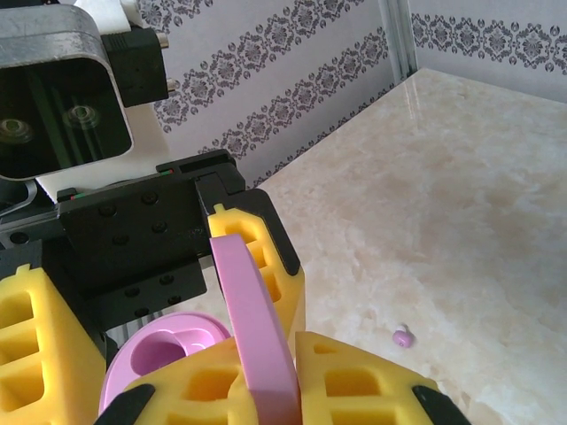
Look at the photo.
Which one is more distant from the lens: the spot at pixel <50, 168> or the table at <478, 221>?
The table at <478, 221> is more distant.
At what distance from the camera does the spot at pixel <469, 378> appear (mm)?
Approximately 350 millimetres.
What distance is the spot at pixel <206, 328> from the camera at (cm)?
It's about 10.5 centimetres away.
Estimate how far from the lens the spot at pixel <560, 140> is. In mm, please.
Roughly 489 millimetres.
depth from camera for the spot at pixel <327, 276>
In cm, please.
Roughly 50.1 centimetres.
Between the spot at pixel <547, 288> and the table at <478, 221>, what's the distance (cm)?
Straight line: 11.3 centimetres.
